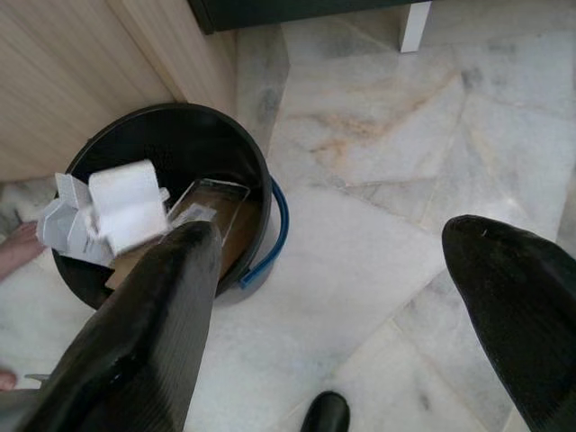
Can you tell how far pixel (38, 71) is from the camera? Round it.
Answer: 45 cm.
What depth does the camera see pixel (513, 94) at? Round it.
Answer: 71 cm.
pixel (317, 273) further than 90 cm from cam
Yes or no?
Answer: No.
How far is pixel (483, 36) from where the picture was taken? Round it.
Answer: 76 cm.
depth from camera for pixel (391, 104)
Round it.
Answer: 75 cm.
